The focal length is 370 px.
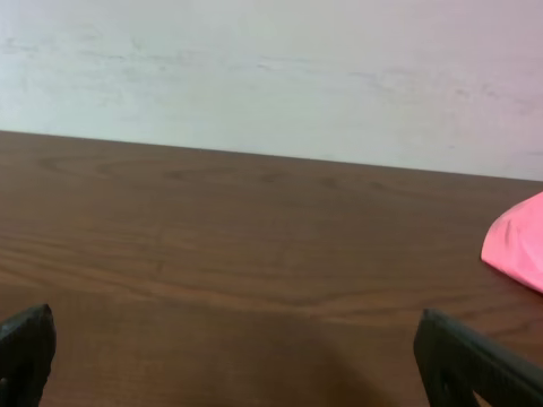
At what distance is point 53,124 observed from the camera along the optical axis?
0.583 meters

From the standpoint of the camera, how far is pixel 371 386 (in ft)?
0.899

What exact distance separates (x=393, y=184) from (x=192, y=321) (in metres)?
0.388

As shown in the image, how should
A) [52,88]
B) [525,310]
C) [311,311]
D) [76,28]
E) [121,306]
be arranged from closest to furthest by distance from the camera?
[121,306]
[311,311]
[525,310]
[76,28]
[52,88]

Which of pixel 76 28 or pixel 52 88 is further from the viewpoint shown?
pixel 52 88

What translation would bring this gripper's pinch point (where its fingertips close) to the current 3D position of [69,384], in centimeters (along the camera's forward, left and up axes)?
(14.5, 12.9, -9.1)

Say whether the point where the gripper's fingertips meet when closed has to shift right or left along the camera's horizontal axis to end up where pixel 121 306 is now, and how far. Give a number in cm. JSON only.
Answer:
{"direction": "left", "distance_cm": 11.8}

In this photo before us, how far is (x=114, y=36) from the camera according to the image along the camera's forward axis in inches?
20.00

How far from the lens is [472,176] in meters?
0.630

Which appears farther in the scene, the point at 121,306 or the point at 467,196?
the point at 467,196

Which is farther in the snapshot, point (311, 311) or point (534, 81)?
point (534, 81)

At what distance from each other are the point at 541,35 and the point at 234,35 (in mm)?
422

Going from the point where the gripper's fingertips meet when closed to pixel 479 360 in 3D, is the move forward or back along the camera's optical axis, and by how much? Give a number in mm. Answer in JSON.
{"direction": "back", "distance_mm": 18}

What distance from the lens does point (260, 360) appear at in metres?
0.280

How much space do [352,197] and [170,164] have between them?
269mm

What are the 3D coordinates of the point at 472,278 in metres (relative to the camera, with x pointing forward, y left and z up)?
(0.399, -0.206, -0.078)

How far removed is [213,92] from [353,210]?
0.268 m

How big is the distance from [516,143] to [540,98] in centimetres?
6.9

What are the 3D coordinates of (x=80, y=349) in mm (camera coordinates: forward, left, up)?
(263, 144, -111)

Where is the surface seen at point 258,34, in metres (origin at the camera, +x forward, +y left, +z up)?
(0.503, 0.019, 0.233)

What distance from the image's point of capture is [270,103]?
553 mm

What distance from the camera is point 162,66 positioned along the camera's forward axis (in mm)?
527

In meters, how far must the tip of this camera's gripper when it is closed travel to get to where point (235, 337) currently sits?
0.213

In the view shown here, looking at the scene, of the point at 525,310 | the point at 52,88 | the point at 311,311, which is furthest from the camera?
the point at 52,88

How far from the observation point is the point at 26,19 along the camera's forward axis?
0.501 meters

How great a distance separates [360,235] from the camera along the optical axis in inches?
17.43

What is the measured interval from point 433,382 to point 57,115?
25.72 inches
